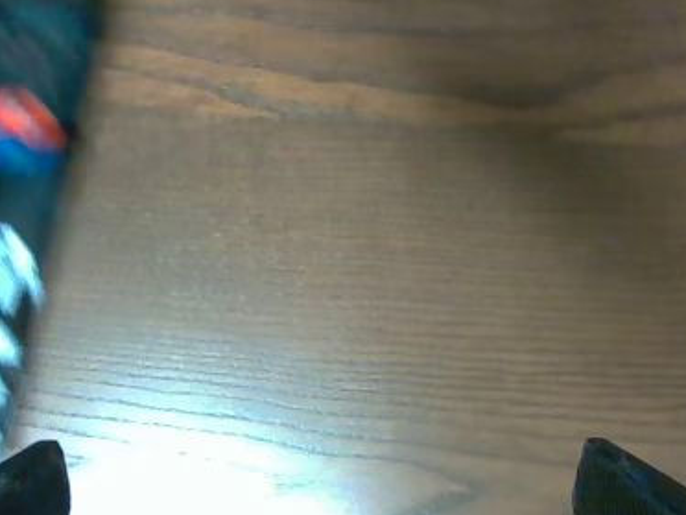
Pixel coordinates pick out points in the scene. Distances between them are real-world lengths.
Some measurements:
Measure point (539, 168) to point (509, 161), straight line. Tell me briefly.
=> ~1.5cm
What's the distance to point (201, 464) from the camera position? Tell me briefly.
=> Somewhere near 29.3cm.
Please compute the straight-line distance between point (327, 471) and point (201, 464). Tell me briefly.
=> The distance is about 6.3cm.
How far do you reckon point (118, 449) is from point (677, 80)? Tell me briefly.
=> My estimate is 33.7cm.
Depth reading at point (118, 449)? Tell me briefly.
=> 29.3cm or so.
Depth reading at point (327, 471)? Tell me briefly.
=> About 29.5cm.
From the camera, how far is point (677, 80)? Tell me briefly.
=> Approximately 30.9cm.
